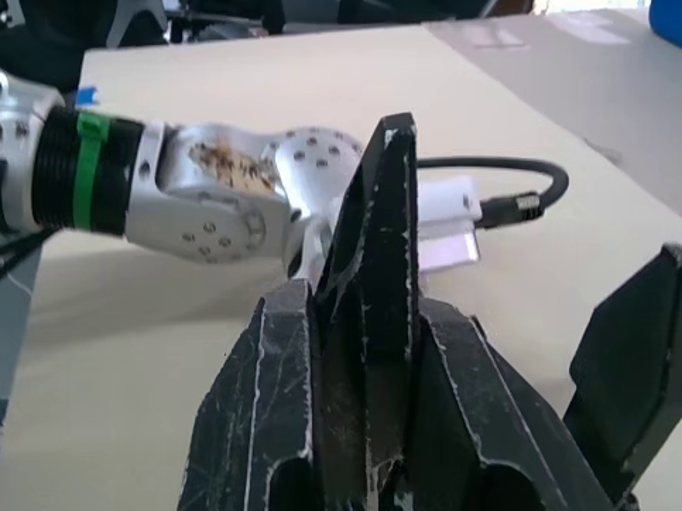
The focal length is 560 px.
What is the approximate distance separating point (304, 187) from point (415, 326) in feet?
0.578

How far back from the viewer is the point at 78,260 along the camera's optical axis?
1.036 feet

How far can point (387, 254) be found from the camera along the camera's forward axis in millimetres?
75

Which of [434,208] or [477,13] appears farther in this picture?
[477,13]

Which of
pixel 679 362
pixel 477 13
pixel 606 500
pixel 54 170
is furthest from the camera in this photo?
pixel 477 13

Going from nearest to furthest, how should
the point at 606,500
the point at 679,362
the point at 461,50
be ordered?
the point at 606,500 → the point at 679,362 → the point at 461,50

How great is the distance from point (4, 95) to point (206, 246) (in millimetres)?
107

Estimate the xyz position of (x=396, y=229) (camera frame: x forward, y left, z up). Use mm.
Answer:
(75, -8, 3)

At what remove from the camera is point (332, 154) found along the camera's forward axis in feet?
0.840

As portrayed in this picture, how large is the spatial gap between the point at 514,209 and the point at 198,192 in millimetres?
130

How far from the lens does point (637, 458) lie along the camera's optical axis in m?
0.128

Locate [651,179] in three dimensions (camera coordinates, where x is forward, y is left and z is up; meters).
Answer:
(0.393, -0.220, 0.053)

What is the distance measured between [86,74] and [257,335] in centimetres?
56.2

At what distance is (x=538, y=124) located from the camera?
0.458 m

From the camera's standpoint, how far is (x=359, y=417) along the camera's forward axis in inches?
3.15

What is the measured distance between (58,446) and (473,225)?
19.0cm

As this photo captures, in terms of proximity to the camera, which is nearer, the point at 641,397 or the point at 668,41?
the point at 641,397

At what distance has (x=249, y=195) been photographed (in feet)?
0.798

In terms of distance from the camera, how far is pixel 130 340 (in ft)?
0.901

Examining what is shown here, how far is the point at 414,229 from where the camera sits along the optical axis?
0.246 feet

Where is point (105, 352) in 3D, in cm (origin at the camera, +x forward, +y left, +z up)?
(26.9, 11.5, -4.8)

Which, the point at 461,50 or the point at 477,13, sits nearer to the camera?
the point at 461,50

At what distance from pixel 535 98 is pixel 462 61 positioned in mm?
105
